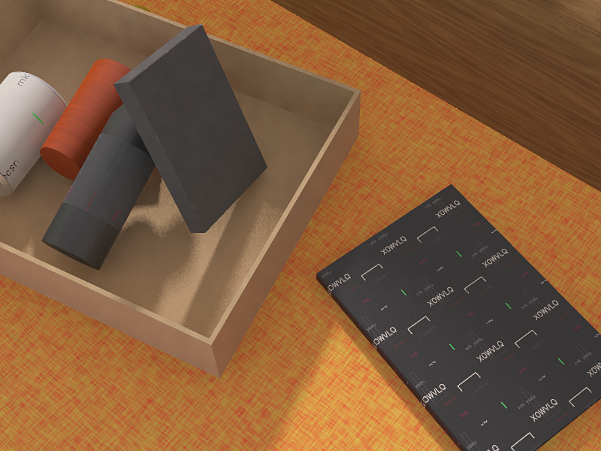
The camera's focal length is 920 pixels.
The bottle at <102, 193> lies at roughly 84.3 centimetres from the camera.
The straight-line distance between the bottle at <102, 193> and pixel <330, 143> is 21.8 centimetres.
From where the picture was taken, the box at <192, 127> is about 84.4 centimetres away.
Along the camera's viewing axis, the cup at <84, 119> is 89.8 centimetres out.
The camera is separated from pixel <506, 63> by 119.2 centimetres.
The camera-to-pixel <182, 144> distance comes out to 83.4 centimetres.
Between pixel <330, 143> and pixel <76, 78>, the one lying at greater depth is pixel <76, 78>.
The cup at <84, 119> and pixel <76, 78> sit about 12.8 centimetres from each other.
